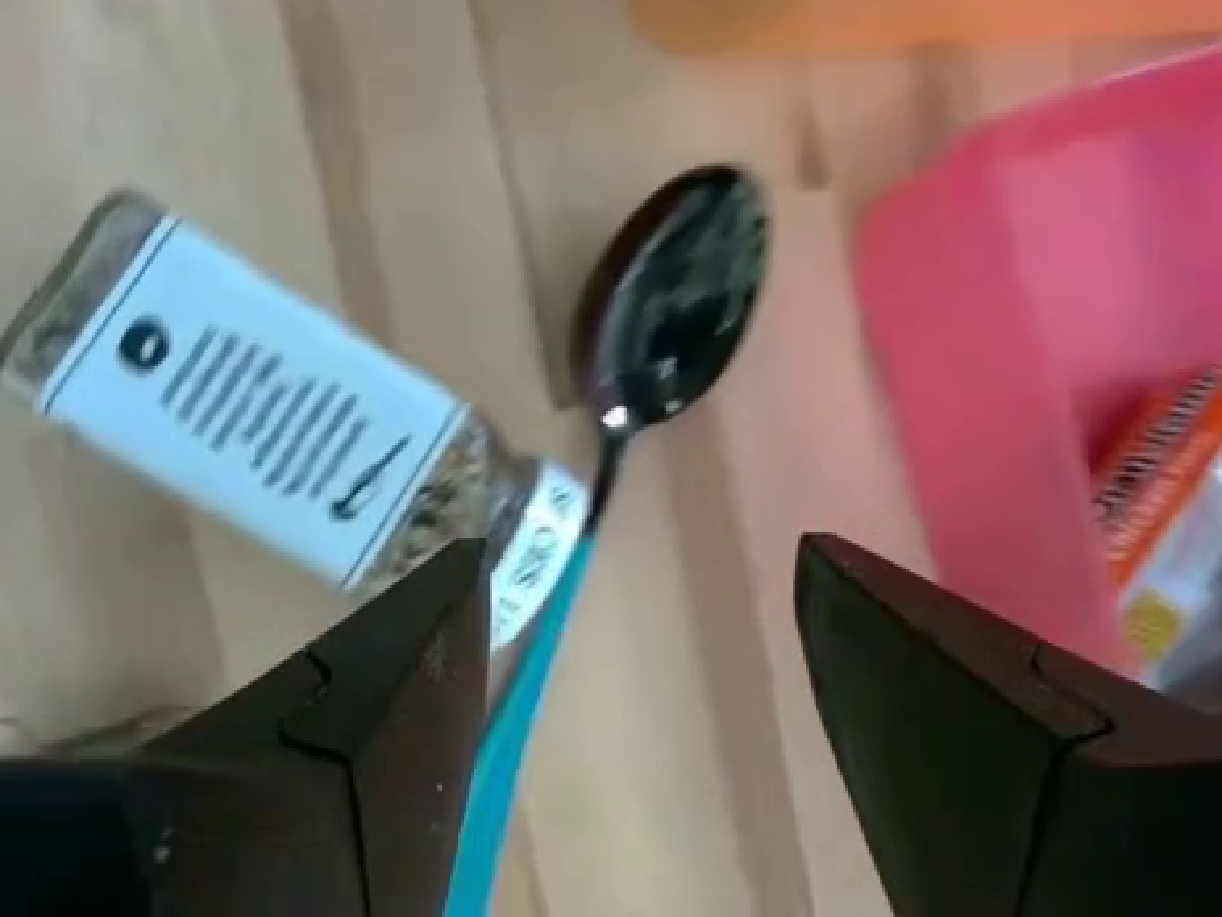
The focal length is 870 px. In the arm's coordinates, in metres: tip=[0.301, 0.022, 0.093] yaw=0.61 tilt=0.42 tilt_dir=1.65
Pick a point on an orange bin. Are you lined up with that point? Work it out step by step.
Orange bin: pixel (709, 9)
Where the gripper would land: (554, 523)
Error right in the picture ≈ 0.044 m
Error up in the picture ≈ 0.127 m
Picture right, in the arm's axes = (cos(yaw), sin(yaw)) = (cos(0.61), sin(0.61)) = (0.820, 0.573)
Picture up, in the arm's axes = (-sin(yaw), cos(yaw)) = (-0.573, 0.820)
Move = error right * picture right + error up * picture up = 0.044 * (0.820, 0.573) + 0.127 * (-0.573, 0.820) = (-0.037, 0.129) m
Goal = tip + move = (0.301, 0.022) + (-0.037, 0.129) = (0.264, 0.151) m
Length of the move = sqrt((-0.037)^2 + 0.129^2) = 0.134 m
Lined up (within 0.02 m)? 0.134 >= 0.02, so no
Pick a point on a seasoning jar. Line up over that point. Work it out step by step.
Seasoning jar: pixel (212, 380)
Where the gripper would land: (554, 523)
Error right in the picture ≈ -0.067 m
Error up in the picture ≈ 0.028 m
Picture right, in the arm's axes = (cos(yaw), sin(yaw)) = (cos(0.61), sin(0.61)) = (0.820, 0.573)
Picture up, in the arm's axes = (-sin(yaw), cos(yaw)) = (-0.573, 0.820)
Move = error right * picture right + error up * picture up = -0.067 * (0.820, 0.573) + 0.028 * (-0.573, 0.820) = (-0.071, -0.015) m
Goal = tip + move = (0.301, 0.022) + (-0.071, -0.015) = (0.230, 0.007) m
Length of the move = sqrt((-0.071)^2 + (-0.015)^2) = 0.073 m
Lined up to begin with (within 0.02 m)? 0.073 >= 0.02, so no
